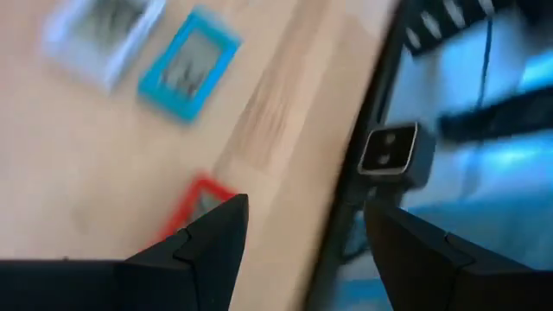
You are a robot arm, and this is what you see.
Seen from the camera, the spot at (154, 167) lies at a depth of 6 in.
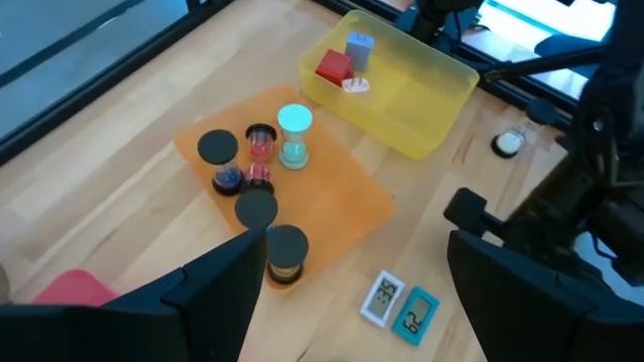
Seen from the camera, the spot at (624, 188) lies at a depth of 11 in.
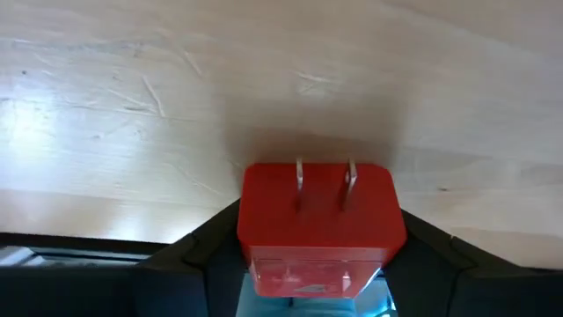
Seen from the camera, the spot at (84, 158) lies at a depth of 4 in.
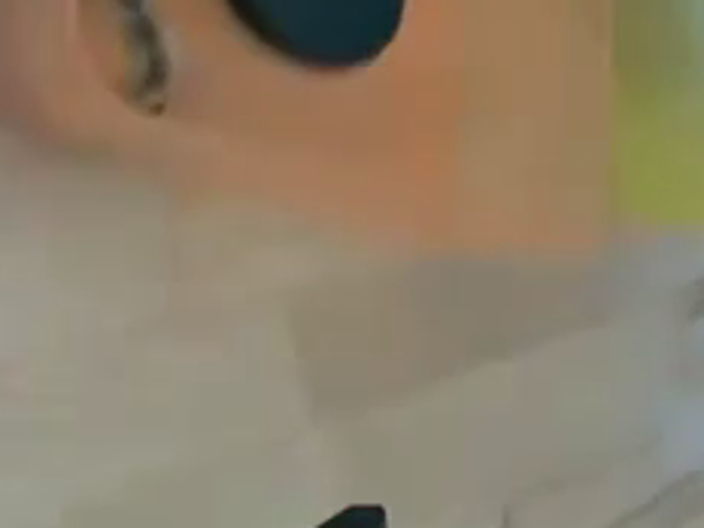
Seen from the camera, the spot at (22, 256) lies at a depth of 11 in.
